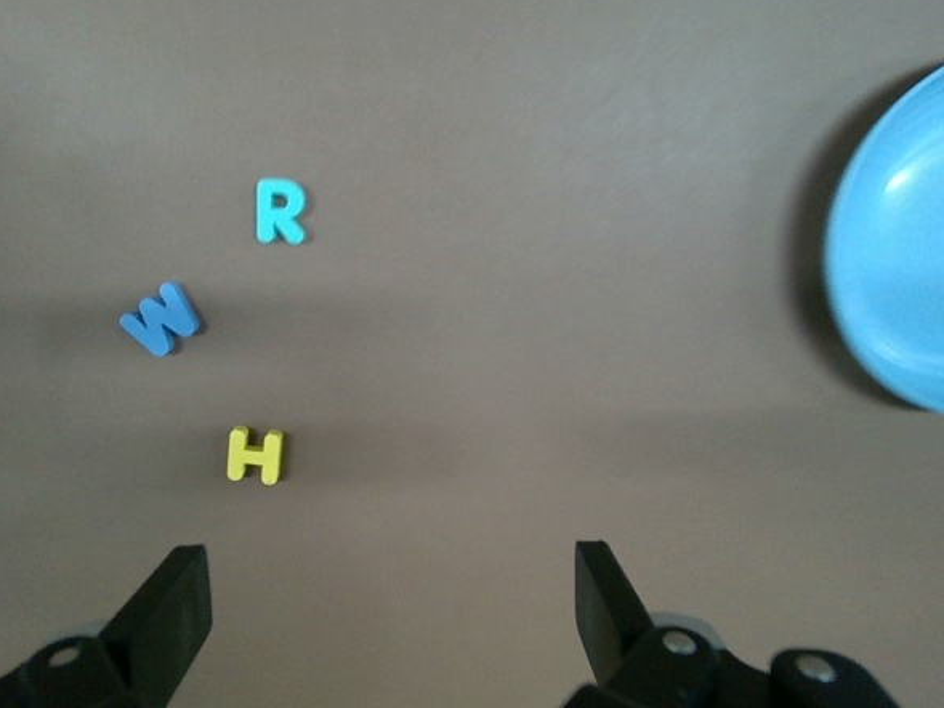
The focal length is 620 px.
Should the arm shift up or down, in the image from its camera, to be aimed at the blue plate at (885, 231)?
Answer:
Looks like up.
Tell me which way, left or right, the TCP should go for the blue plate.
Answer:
Confirmed: right.
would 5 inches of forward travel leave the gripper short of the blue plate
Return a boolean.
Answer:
True
